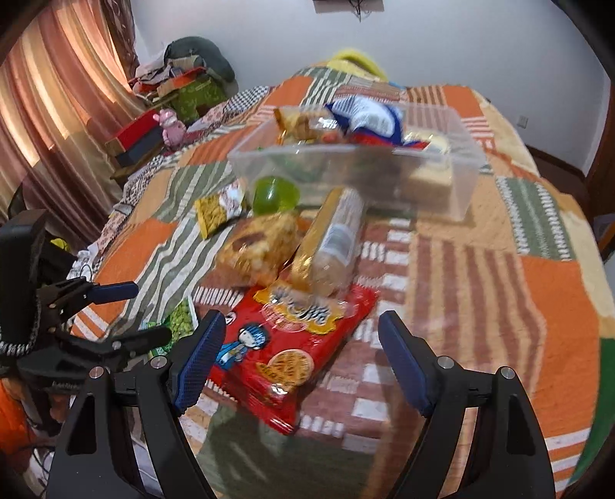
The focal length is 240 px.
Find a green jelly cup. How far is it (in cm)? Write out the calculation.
Location: (275, 194)
Opposite edges: (253, 197), (299, 191)
Span in the image = √((299 − 253)² + (197 − 191)²) = 46 px
True span ≈ 4.7 cm
Distance from the camera = focal length × true span / span in the image = 240 × 4.7 / 46 = 24.5 cm
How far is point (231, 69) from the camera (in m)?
1.277
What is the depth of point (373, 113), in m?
0.167
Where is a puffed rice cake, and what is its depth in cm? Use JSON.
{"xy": [257, 245], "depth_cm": 17.2}
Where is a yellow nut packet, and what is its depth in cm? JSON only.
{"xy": [216, 209], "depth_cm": 27.5}
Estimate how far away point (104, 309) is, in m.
0.235
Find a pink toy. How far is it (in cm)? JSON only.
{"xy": [171, 125], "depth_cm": 86.4}
